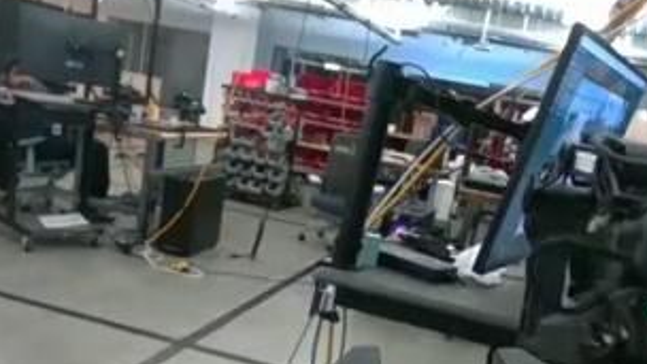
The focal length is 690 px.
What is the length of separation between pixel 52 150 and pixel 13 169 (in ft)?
0.803

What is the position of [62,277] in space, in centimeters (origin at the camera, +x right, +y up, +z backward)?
(-134.9, -50.6, -365.1)

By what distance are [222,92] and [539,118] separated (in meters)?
4.637

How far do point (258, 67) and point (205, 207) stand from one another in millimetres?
1551

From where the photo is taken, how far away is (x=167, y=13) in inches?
224.33

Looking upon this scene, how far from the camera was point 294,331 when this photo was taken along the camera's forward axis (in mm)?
3403

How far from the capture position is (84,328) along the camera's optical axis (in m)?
3.091

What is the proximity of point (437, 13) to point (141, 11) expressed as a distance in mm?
2302

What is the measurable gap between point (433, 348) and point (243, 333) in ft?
3.154

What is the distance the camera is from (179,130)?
4562 mm

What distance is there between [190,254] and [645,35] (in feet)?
12.059

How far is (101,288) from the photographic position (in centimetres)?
359.4

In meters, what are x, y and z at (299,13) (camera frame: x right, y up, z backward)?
(-0.176, 1.277, -5.501)

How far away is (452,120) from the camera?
1.343 meters

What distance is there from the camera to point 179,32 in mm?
5621

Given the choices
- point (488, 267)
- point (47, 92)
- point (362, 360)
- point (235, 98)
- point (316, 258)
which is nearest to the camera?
point (362, 360)

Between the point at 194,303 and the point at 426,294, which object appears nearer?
the point at 426,294

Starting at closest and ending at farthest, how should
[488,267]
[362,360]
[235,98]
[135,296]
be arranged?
1. [362,360]
2. [488,267]
3. [135,296]
4. [235,98]

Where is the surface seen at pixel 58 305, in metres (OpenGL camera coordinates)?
(-1.243, -0.588, -3.295)

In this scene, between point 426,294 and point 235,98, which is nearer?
point 426,294

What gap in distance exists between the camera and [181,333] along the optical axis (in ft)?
10.425

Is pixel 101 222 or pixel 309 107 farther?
pixel 309 107

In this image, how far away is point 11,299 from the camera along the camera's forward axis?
3303 mm
